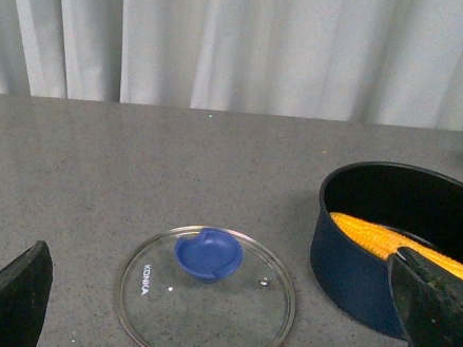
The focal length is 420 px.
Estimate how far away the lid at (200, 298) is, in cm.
39.4
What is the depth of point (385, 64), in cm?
69.1
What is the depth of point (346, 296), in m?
0.375
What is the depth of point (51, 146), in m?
0.644
